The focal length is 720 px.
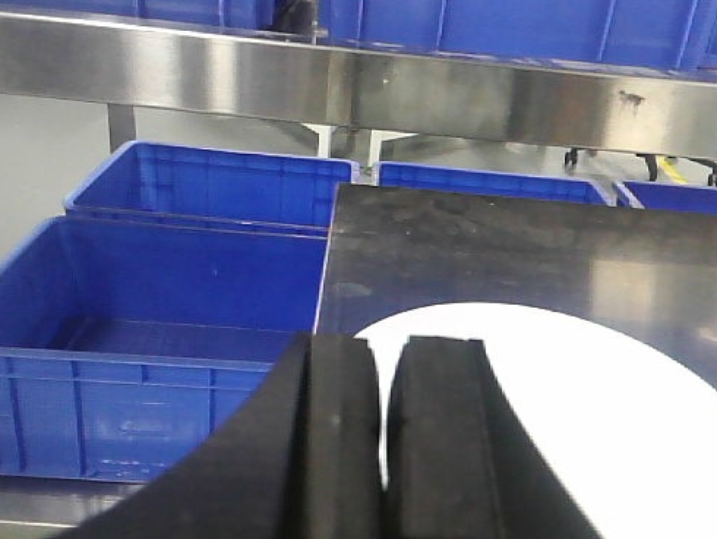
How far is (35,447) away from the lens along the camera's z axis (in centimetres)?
80.7

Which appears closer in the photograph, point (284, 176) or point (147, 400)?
point (147, 400)

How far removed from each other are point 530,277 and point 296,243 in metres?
0.628

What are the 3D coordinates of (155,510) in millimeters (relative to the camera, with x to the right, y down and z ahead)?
(-19, 22, 70)

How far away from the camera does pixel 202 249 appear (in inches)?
41.88

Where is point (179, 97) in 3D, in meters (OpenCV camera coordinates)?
(-0.133, -0.128, 0.536)

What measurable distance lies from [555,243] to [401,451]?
435 mm

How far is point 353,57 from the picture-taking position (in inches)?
20.27

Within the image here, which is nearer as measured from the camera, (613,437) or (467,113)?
(613,437)

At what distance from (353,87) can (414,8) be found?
9.3cm

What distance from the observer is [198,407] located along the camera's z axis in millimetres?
782

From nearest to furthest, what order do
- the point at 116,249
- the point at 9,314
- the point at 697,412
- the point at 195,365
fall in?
the point at 697,412, the point at 195,365, the point at 9,314, the point at 116,249

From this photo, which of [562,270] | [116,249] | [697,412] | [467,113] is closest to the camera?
[697,412]

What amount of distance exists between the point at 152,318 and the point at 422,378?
1072mm

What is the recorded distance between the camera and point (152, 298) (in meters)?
1.105

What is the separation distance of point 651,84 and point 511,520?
50.8 centimetres

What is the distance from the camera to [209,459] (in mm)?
82

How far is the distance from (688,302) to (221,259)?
2.436 ft

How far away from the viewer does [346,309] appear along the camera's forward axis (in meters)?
0.405

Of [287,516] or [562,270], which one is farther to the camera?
[562,270]

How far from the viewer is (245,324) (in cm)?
111.8

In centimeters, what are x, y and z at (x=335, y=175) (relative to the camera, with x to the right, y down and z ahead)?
(-4.0, -16.5, 125.6)

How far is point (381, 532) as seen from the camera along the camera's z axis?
3.21 inches
